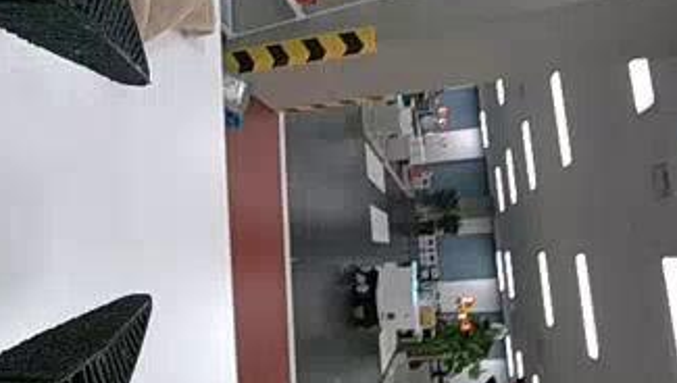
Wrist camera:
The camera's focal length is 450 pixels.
point (382,121) farther than point (617,361) by:
2.14 m
point (259,140) z-depth:
2.70 m
point (611,290)/point (263,361) closer to camera:
Point (263,361)
point (611,290) distance from point (617,361):
0.74 m
